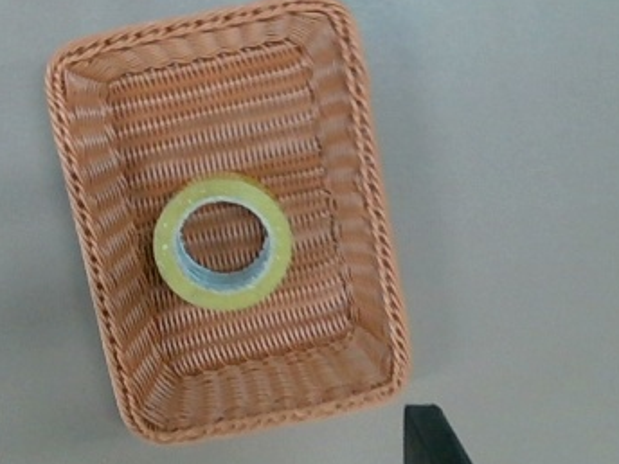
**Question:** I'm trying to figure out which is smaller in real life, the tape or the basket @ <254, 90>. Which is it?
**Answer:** the tape

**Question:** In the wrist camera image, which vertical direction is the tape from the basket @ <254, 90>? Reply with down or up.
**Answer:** down

